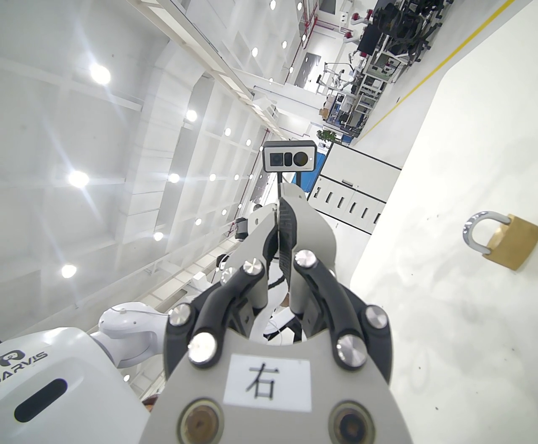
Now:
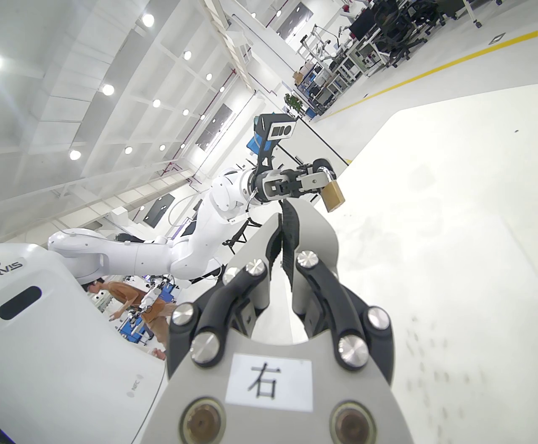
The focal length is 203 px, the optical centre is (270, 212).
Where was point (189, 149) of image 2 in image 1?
[246, 207]
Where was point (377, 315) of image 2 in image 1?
on the gripper
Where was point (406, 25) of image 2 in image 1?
[413, 20]
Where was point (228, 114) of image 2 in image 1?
hidden
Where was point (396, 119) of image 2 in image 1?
[449, 79]
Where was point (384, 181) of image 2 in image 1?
[470, 145]
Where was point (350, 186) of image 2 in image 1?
[422, 175]
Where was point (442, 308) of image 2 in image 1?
out of view
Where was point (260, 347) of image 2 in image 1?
on the gripper
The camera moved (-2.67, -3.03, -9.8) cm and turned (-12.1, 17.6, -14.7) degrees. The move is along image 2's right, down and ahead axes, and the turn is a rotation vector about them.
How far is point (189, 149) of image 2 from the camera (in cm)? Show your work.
Match in image 1: (246, 207)
Lens distortion: small
Corrected for the turn = (246, 207) rotated by (12.1, -17.6, 14.7) degrees = (185, 145)
Parallax in x = 185 - 189 = -4 px, too small to triangulate
Depth ~ 593.9 cm
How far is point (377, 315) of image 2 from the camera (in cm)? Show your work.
Match in image 1: it moves with the camera, so can't triangulate
Depth ~ 6.8 cm
